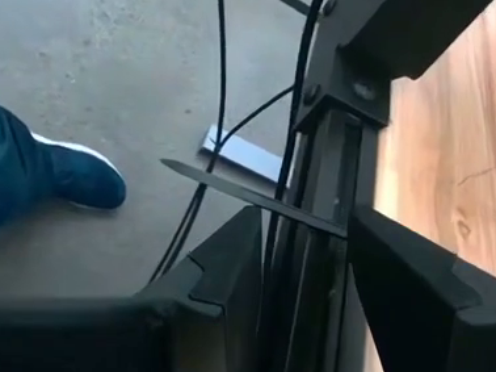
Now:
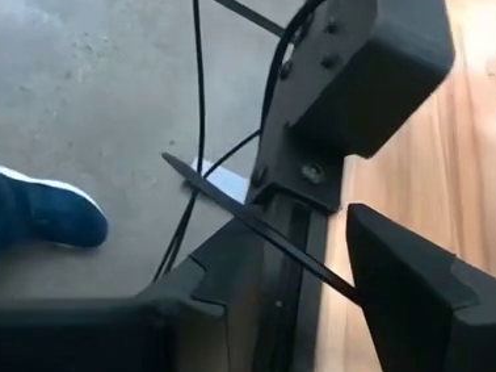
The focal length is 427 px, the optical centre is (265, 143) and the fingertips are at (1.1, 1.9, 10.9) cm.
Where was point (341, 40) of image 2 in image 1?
out of view
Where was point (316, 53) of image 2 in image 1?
out of view
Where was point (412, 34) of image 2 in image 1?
out of view
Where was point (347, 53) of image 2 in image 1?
out of view
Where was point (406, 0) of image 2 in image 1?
out of view
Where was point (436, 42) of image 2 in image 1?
out of view
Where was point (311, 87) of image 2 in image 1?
[364, 7]
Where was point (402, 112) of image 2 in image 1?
[453, 28]
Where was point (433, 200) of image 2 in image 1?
[472, 127]
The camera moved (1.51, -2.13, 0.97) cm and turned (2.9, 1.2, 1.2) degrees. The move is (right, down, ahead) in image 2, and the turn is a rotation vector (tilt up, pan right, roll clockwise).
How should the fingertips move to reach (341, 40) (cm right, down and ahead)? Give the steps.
Same point in image 1: out of view, so can't triangulate
Depth ≈ 12.9 cm
Right of the camera = (x - centre x) × depth / focal length = (341 - 265) × 12.9 / 427 = 2.3 cm
Down from the camera = (y - centre y) × depth / focal length = (40 - 143) × 12.9 / 427 = -3.1 cm
Offset = (right, down, depth) - fingertips = (2.3, -3.1, 12.9) - (1.1, 1.9, 10.9) = (1.2, -5.0, 2.0) cm
Would closing now pinch that exact spot? no
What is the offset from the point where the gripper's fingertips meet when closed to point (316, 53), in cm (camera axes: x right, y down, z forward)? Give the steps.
Same point in image 1: out of view, so can't triangulate
Depth ≈ 14.9 cm
Right of the camera = (x - centre x) × depth / focal length = (316 - 265) × 14.9 / 427 = 1.8 cm
Down from the camera = (y - centre y) × depth / focal length = (53 - 143) × 14.9 / 427 = -3.1 cm
Offset = (right, down, depth) - fingertips = (1.8, -3.1, 14.9) - (1.1, 1.9, 10.9) = (0.7, -5.0, 4.0) cm
Would closing now pinch that exact spot? no
